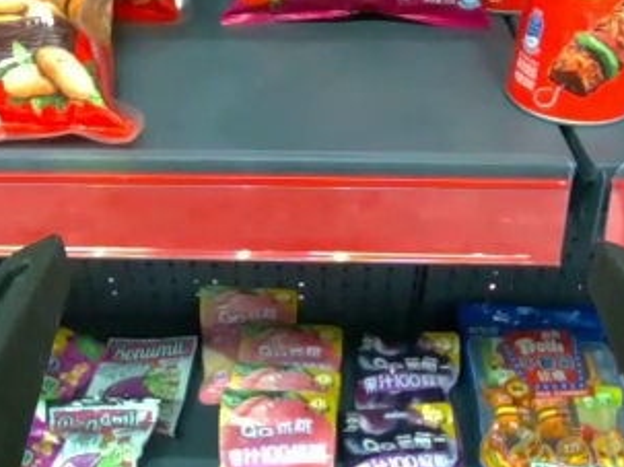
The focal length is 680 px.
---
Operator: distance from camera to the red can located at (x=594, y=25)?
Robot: I'd say 32.0 cm.
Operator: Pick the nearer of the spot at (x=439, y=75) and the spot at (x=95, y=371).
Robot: Going with the spot at (x=439, y=75).
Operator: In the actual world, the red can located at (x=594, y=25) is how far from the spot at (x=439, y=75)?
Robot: Roughly 9.0 cm.
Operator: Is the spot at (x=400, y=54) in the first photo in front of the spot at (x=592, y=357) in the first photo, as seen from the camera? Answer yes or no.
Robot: Yes.
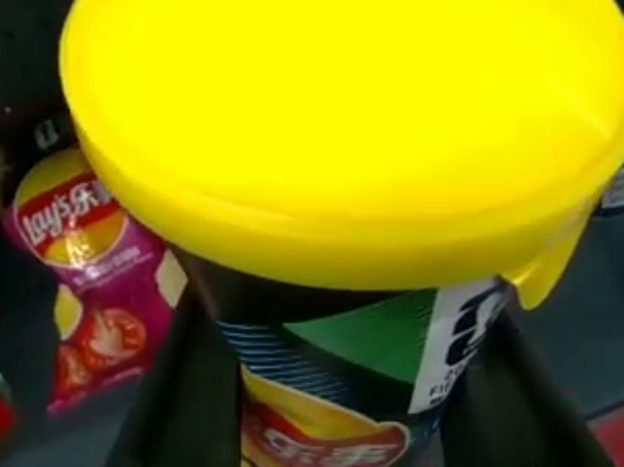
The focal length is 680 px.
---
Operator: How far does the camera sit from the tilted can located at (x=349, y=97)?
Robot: Roughly 6.5 cm from the viewpoint.
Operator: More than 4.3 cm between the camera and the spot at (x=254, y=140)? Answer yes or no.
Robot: Yes.
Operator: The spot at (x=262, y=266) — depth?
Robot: Close to 6.2 cm.
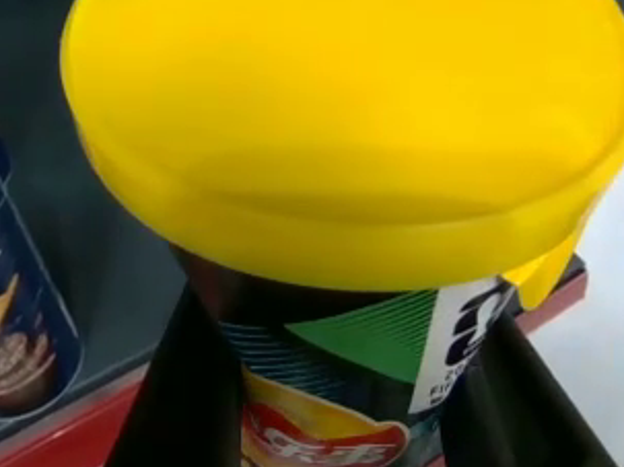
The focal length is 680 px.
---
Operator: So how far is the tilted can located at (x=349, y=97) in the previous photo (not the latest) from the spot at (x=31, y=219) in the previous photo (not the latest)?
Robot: Best guess: 42.3 cm.
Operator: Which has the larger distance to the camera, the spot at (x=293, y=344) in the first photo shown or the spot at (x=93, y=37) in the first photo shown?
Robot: The spot at (x=293, y=344) in the first photo shown is the more distant one.
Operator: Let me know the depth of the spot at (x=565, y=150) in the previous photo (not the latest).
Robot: It's roughly 6.4 cm from the lens.
